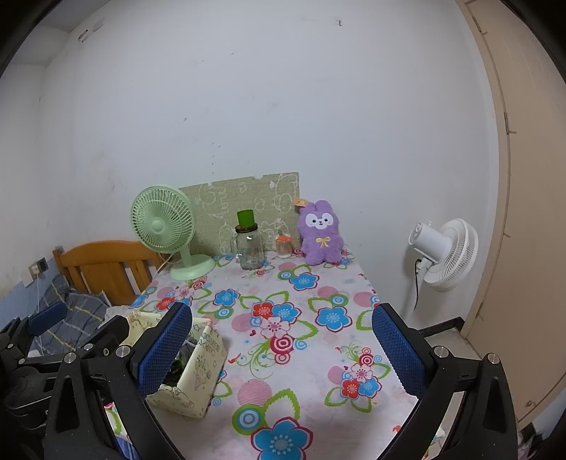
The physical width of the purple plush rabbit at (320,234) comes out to 0.126 m.
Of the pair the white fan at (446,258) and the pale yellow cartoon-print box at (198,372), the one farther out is the white fan.
